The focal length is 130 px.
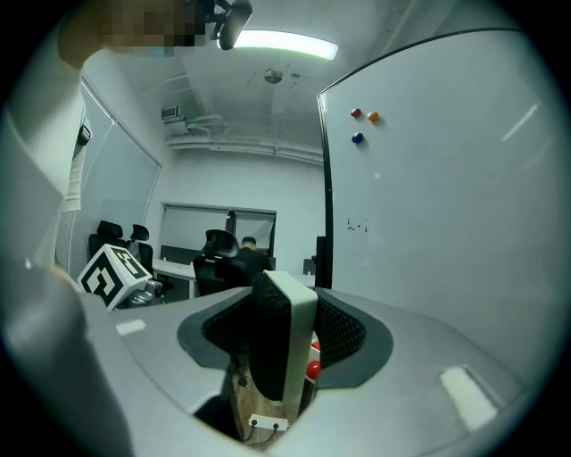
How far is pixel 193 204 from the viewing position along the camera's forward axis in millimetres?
2170

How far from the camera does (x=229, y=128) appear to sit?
2.05 metres

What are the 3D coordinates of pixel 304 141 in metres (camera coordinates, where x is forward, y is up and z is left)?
(2.699, 1.827, -0.441)

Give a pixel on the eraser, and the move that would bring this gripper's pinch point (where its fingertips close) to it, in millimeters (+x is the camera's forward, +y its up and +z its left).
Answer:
[283,344], offset (-30, -33, -6)

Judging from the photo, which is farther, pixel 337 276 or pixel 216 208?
pixel 216 208

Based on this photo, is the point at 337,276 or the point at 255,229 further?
the point at 255,229

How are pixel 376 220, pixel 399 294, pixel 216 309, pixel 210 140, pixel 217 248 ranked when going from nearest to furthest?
pixel 216 309
pixel 399 294
pixel 376 220
pixel 217 248
pixel 210 140

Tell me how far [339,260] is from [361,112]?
38.9 centimetres

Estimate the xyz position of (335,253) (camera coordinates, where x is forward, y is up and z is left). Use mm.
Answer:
(285, -67, -114)

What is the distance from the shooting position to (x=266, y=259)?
56.76 inches

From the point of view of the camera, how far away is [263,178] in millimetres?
2406

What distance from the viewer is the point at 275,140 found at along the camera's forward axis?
212.1 cm

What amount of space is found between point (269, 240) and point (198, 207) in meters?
1.47

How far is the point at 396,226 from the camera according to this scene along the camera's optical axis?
0.650 ft

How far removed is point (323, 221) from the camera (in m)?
2.40

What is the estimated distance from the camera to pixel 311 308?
0.272 feet

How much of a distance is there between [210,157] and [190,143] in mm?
484

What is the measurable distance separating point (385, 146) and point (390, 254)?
0.22 meters
